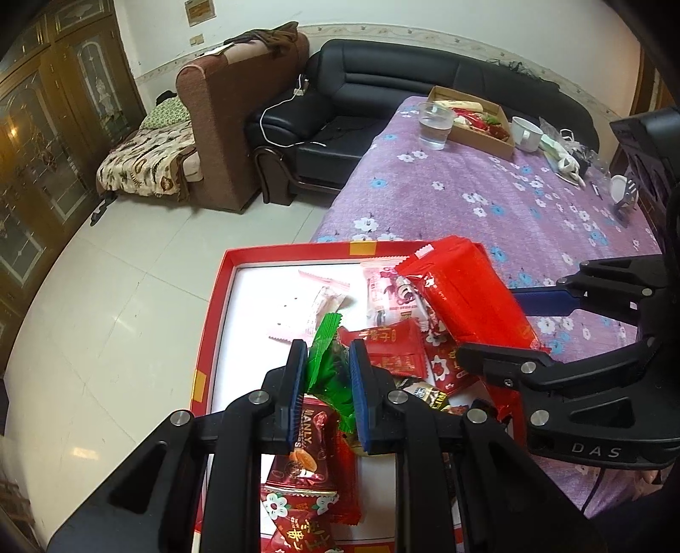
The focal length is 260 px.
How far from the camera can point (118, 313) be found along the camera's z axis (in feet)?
3.59

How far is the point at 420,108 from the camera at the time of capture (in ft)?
1.19

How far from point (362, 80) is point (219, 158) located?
0.90 m

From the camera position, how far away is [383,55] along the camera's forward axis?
103.0 cm

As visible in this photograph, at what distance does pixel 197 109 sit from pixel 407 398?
4.187 feet

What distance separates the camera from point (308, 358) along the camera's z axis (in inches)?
4.26

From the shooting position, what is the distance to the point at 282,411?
73 mm

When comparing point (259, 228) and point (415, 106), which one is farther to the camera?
point (259, 228)

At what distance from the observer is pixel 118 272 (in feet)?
4.11

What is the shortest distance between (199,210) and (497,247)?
5.383 feet

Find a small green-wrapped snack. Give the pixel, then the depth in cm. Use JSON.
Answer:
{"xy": [327, 362], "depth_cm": 10.5}

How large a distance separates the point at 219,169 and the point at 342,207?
1.13 meters

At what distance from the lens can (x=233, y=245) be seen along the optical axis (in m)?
1.30

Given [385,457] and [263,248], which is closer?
[385,457]

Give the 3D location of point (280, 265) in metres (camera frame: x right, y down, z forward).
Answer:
(-0.047, -0.014, 0.257)

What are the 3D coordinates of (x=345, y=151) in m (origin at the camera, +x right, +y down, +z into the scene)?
(0.074, -0.551, 1.040)

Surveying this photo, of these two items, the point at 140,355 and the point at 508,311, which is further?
the point at 140,355

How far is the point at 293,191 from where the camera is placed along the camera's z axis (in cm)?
136.5
